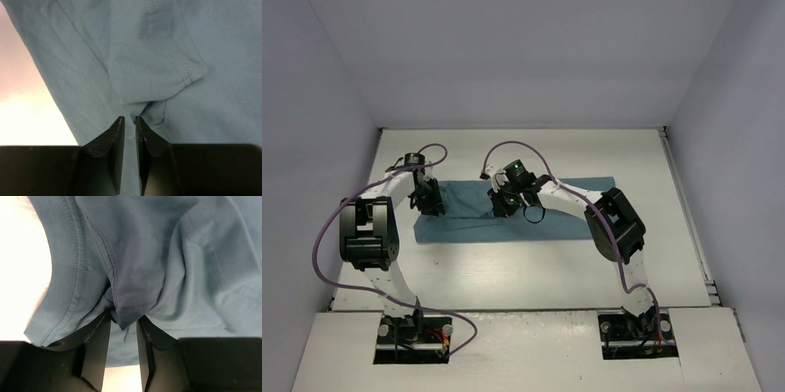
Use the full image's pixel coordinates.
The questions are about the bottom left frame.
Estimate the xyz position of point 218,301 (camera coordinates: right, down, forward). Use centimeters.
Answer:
(8.5, 0.5, 15.1)

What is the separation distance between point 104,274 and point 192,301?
0.088 metres

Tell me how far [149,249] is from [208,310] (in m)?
0.097

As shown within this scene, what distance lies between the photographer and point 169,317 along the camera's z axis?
0.543 feet

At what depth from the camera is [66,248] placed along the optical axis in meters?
0.117

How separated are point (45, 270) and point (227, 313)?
176 mm

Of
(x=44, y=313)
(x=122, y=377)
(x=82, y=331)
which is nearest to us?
(x=82, y=331)

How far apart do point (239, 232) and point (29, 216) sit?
0.475ft

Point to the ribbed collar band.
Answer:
(61, 277)

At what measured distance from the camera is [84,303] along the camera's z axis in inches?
5.53

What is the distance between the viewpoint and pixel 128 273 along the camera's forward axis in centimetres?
12.3

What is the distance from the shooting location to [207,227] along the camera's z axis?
4.40 inches

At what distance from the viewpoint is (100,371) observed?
10.4 cm

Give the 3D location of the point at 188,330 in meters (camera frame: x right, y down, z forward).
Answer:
(0.072, 0.042, 0.196)

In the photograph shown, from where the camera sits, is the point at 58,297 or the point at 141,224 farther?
the point at 58,297

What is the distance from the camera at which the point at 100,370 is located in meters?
0.104

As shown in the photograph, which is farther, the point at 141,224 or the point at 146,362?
the point at 141,224

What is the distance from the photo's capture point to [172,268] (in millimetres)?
129
